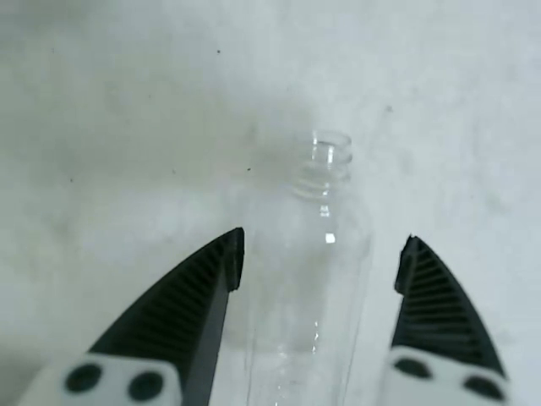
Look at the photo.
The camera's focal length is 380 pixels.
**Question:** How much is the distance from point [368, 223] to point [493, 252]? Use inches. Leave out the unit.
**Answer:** 2.0

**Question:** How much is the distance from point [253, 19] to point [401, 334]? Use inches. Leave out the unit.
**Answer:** 4.0

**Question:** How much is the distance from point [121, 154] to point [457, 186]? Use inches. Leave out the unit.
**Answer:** 4.9

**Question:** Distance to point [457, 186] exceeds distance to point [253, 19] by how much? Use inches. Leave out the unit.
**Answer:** 0.8

